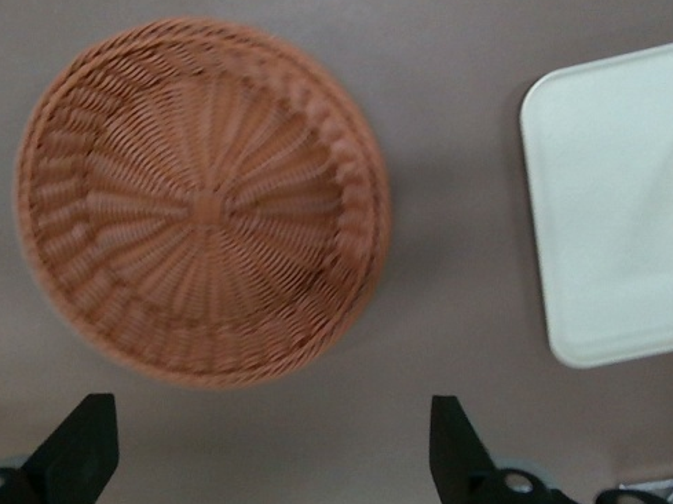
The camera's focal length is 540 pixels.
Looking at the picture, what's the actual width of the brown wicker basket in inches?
11 in
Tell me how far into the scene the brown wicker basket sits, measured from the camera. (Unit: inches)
18 in
